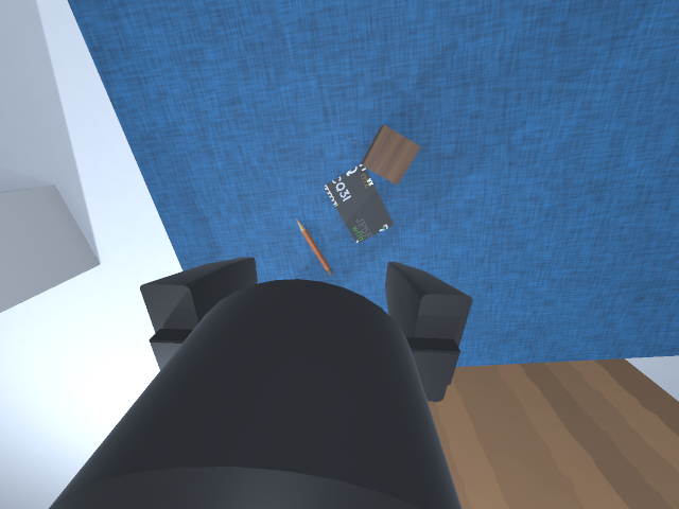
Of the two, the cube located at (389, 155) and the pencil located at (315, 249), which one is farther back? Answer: The pencil, I'd say.
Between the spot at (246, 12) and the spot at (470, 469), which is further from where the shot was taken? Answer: the spot at (470, 469)
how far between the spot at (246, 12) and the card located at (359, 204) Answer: About 21.6 cm.
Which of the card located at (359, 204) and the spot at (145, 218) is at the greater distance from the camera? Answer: Probably the spot at (145, 218).
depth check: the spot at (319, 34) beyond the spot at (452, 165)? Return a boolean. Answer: false
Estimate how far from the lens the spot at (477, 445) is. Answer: Roughly 54.1 cm from the viewpoint.
